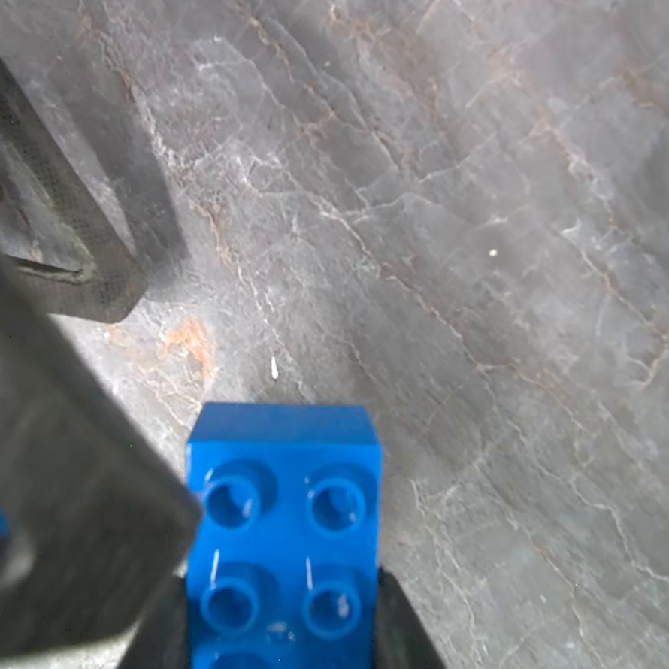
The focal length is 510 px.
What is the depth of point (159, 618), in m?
0.080
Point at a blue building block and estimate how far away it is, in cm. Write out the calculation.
Position in the image: (285, 468)
Edge pixels: (186, 583), (376, 585)
Size in pixels = √((376 - 186)² + (585 - 583)²) = 190 px
Physical size ≈ 3.1 cm
Distance from the camera = focal length · physical size / size in pixels = 510 · 3.1 / 190 = 8.3 cm
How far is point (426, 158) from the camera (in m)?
0.147
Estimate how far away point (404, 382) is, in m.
0.152
